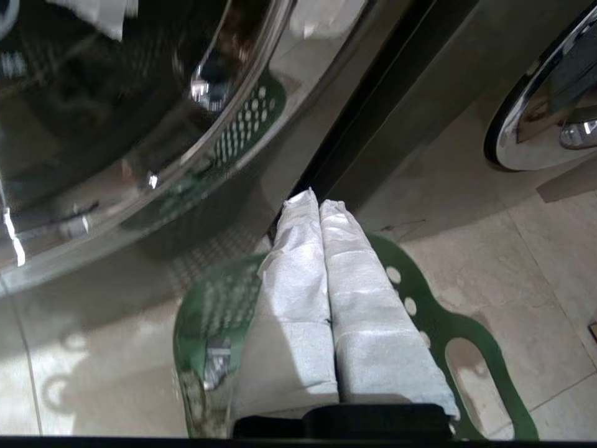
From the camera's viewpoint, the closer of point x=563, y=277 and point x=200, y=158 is point x=200, y=158.
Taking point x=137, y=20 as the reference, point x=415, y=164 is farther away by 32.7cm.
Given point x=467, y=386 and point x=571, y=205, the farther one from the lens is point x=571, y=205.
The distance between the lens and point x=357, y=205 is 58.3cm.
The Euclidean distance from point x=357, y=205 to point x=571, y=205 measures 91.7cm.
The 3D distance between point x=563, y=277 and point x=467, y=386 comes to 44.1cm.
